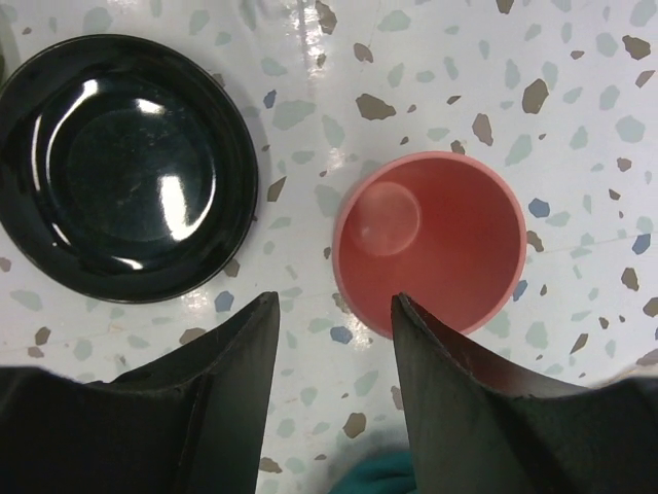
Q1. If air were blown at the black plate at (x=129, y=169) from the photo's middle outward, which way would the black plate at (x=129, y=169) be pushed, left or right? Format: JSON
A1. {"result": "left"}

Q2. Scanning the gripper right-to-left across the camera view, does it line up with the salmon-pink cup after or before crossing where it is now? Format: JSON
A2. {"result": "before"}

